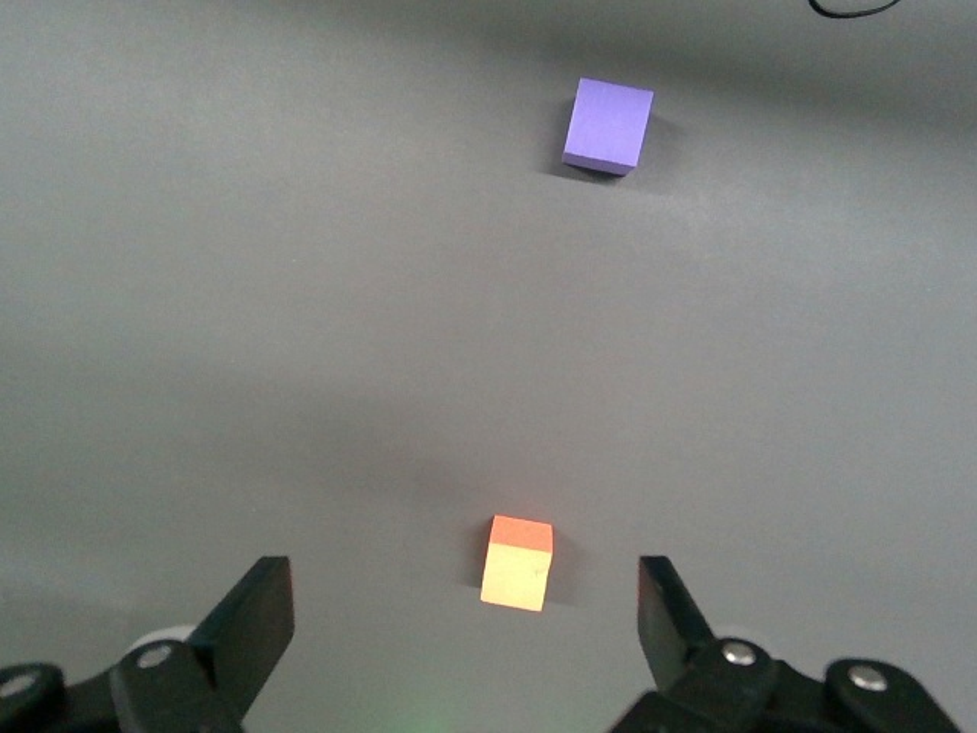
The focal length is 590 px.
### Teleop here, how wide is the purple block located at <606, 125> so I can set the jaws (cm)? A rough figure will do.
6

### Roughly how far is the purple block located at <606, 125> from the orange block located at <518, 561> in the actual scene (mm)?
395

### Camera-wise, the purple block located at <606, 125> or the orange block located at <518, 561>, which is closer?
purple block

